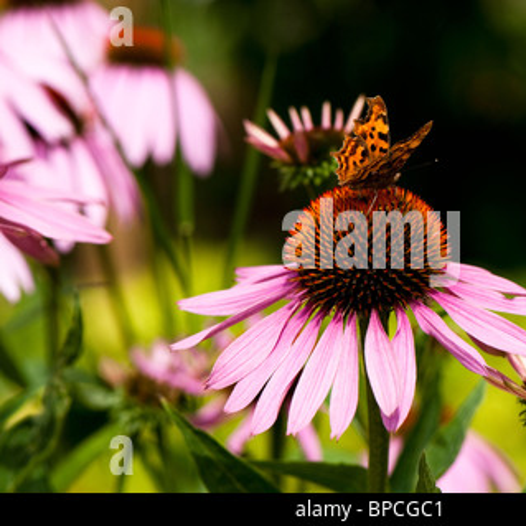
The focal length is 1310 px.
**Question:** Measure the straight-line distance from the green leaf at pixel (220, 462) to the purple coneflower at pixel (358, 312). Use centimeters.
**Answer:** 5 centimetres

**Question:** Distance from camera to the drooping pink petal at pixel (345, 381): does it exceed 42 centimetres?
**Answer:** nope

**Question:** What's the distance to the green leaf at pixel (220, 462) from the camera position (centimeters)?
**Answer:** 30 centimetres

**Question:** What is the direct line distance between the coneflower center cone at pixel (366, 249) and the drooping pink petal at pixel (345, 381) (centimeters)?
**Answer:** 4 centimetres

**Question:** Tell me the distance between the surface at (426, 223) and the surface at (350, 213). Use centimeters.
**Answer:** 2 centimetres

